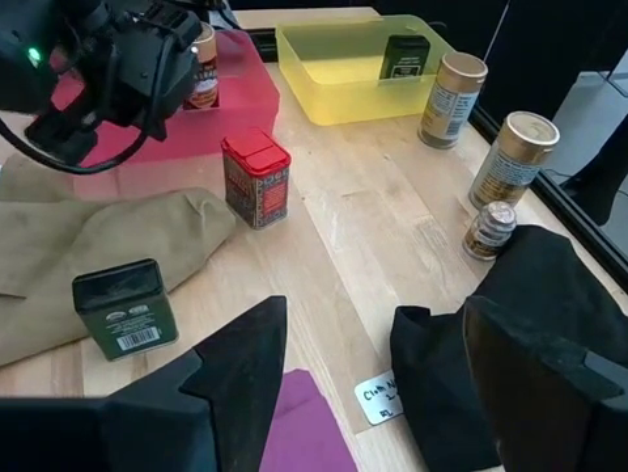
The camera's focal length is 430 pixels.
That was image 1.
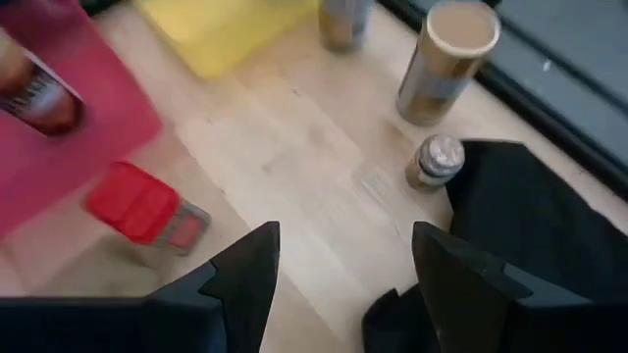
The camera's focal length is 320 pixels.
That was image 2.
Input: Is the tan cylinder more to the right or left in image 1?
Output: right
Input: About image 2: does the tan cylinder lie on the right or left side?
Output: right
